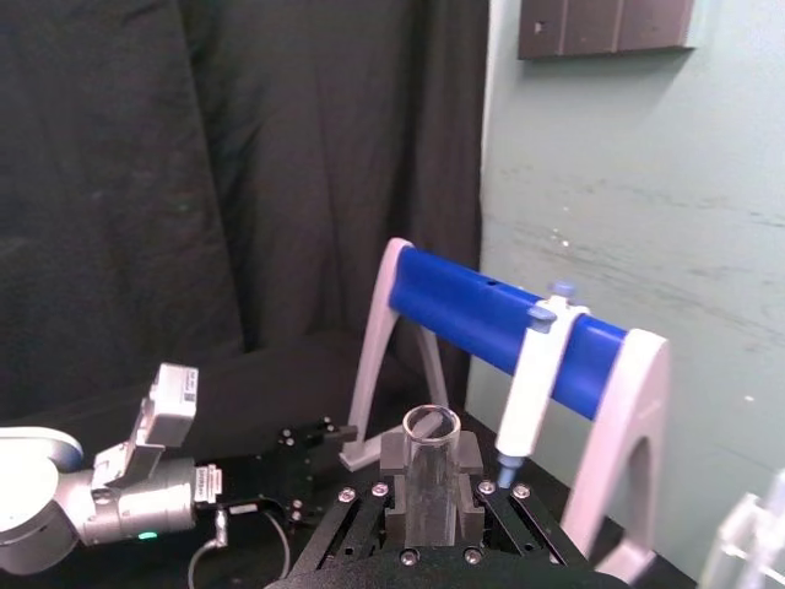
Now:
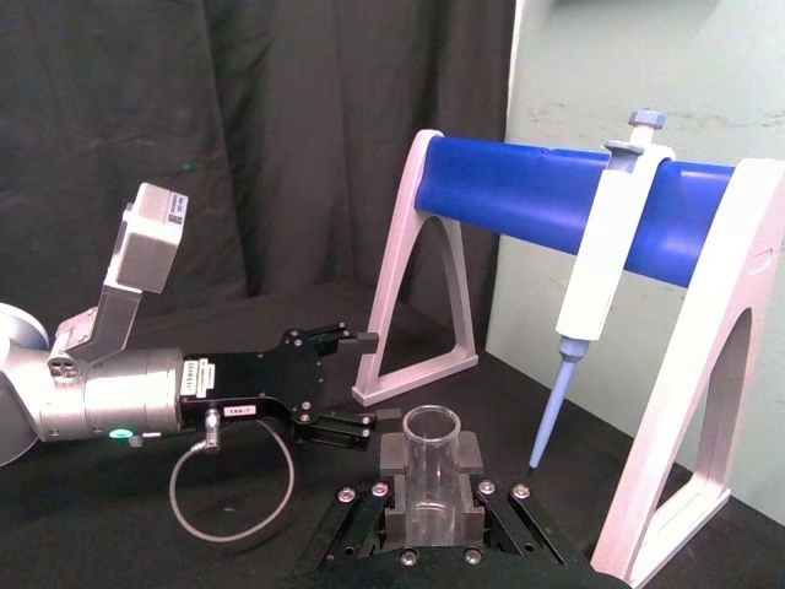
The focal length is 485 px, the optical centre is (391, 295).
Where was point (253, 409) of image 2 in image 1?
[254, 506]
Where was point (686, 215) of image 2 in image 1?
[593, 363]
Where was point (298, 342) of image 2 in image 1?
[290, 442]
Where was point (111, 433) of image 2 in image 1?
[139, 536]
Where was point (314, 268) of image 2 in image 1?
[306, 319]
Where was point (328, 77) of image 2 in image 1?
[313, 153]
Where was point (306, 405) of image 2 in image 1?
[297, 503]
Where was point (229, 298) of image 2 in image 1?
[229, 353]
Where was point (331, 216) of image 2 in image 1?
[321, 273]
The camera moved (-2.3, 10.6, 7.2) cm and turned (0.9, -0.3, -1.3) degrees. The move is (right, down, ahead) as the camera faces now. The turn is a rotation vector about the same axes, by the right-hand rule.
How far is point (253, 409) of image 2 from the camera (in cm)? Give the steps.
In image 1: (254, 506)
Lens distortion: small
Without the rotation = (254, 506) rotated by (-0.9, 0.3, 1.3) degrees = (251, 512)
Disparity in y = 512 - 409 = 103 px
Pixels from centre = 512 - 295 = 217 px
Depth = (focal length × move down - pixels from centre × move ahead) / disparity = (485 × 10.6 - 217 × 7.2) / 103 = (5141 - 1562.4) / 103 = 3578.6 / 103 = 34.7 cm
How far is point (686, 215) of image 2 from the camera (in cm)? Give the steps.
In image 1: (593, 363)
Lens distortion: small
Without the rotation = (593, 363) rotated by (-0.9, 0.3, 1.3) degrees = (595, 376)
Disparity in y = 376 - 215 = 161 px
Pixels from centre = 376 - 295 = 81 px
Depth = (focal length × move down - pixels from centre × move ahead) / disparity = (485 × 10.6 - 81 × 7.2) / 161 = (5141 - 583.2) / 161 = 4557.8 / 161 = 28.3 cm
